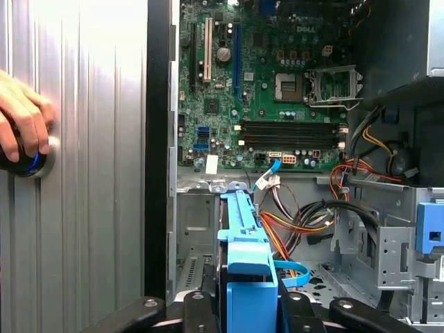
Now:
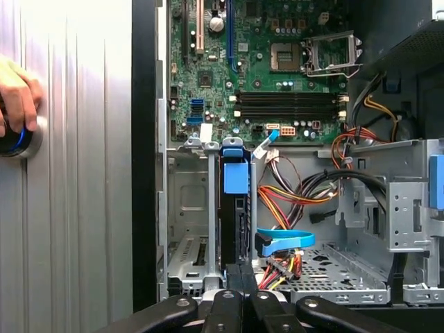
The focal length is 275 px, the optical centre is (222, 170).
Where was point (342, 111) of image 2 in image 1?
[341, 142]
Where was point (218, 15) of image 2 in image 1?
[225, 45]
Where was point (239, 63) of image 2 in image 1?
[245, 93]
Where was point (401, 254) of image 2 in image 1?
[388, 292]
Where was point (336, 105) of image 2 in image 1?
[336, 136]
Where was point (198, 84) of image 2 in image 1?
[204, 111]
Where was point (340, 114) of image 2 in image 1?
[340, 145]
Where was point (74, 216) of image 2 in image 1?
[85, 232]
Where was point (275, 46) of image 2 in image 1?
[279, 76]
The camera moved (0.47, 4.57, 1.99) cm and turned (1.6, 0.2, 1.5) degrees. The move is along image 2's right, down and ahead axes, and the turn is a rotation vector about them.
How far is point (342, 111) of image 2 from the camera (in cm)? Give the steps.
Same point in image 1: (341, 142)
Lens distortion: small
Without the rotation = (341, 142) rotated by (-1.6, -0.2, -1.5) degrees = (339, 147)
Shift in y = 147 - 111 = 36 px
Pixels from centre = 147 - 170 = -23 px
Depth = (focal length * move down - pixels from centre * move ahead) / shift = (275 * 4.57 - (-23) * 1.99) / 36 = (1256.75 - (-45.77)) / 36 = 1302.52 / 36 = 36.2 cm
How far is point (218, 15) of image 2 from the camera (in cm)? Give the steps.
Same point in image 1: (225, 45)
Lens distortion: small
Without the rotation = (225, 45) rotated by (-1.6, -0.2, -1.5) degrees = (221, 54)
Shift in y = 54 - 15 = 39 px
Pixels from centre = 54 - 170 = -116 px
Depth = (focal length * move down - pixels from centre * move ahead) / shift = (275 * 4.57 - (-116) * 1.99) / 39 = (1256.75 - (-230.84)) / 39 = 1487.59 / 39 = 38.1 cm
